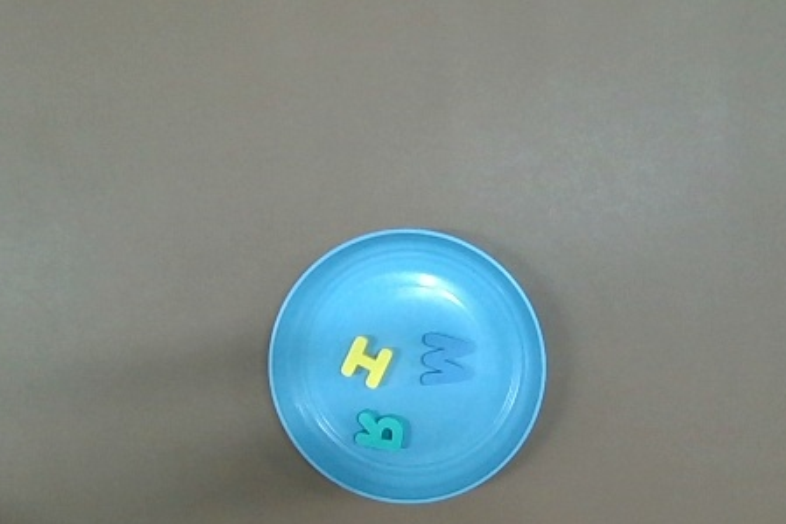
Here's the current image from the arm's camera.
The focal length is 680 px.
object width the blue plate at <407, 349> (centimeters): 19.7
